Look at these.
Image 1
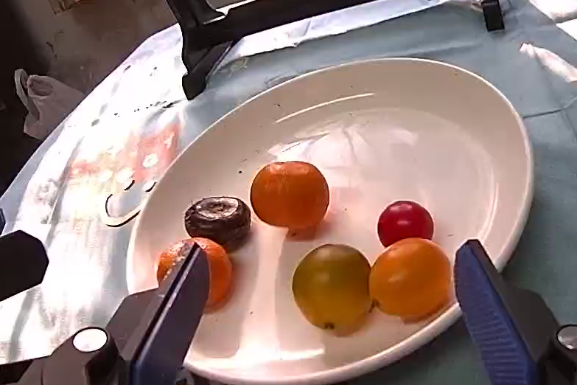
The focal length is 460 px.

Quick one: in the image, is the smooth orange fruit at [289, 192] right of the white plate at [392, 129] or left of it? left
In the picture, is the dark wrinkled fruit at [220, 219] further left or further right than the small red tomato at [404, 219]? left
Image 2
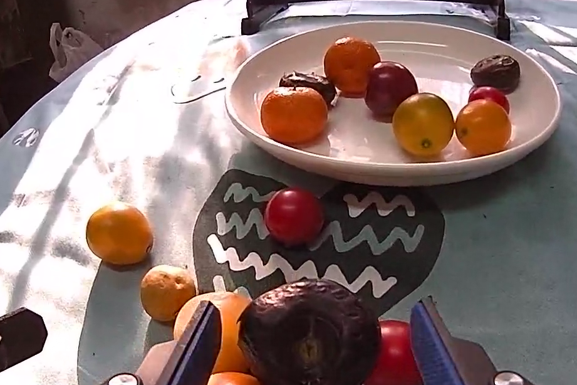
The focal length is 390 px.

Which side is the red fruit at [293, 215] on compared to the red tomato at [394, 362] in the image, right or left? left
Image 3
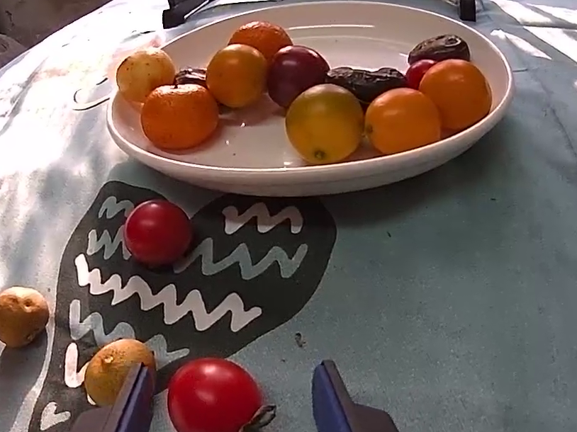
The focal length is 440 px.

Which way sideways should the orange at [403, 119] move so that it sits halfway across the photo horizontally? left
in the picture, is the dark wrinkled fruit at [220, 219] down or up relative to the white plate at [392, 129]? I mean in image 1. down
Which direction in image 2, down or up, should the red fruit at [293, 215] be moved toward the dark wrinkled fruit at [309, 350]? down
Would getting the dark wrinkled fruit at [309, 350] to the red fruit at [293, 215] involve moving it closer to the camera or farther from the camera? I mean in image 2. farther
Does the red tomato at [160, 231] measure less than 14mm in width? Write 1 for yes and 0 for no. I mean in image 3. 0
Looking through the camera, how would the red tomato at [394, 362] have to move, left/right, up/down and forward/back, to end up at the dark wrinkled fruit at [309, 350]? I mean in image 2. left: 30mm / up: 10mm / back: 12mm
